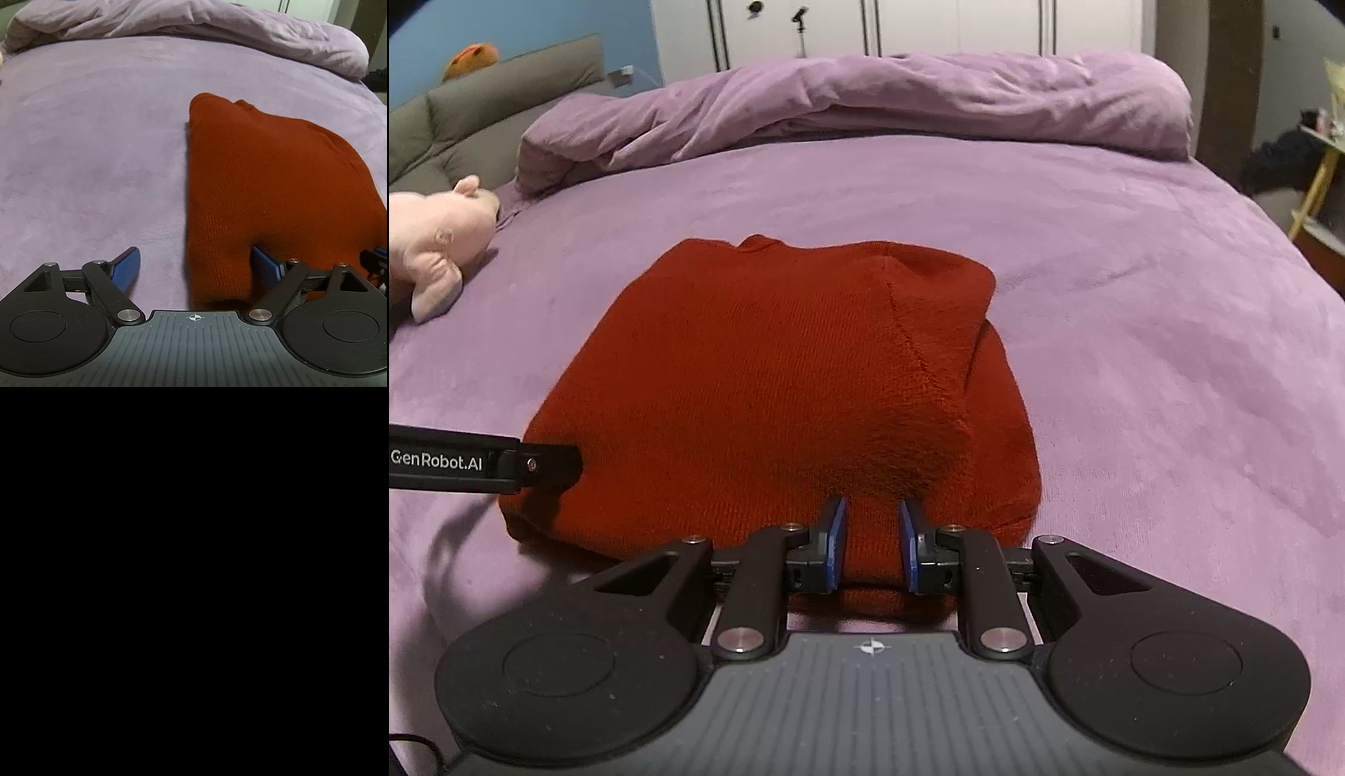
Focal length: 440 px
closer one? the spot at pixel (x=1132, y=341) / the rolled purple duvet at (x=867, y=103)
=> the spot at pixel (x=1132, y=341)
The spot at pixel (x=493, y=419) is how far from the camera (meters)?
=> 0.244 m
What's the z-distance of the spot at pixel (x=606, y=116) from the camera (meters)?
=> 0.746 m
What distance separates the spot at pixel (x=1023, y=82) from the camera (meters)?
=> 0.631 m
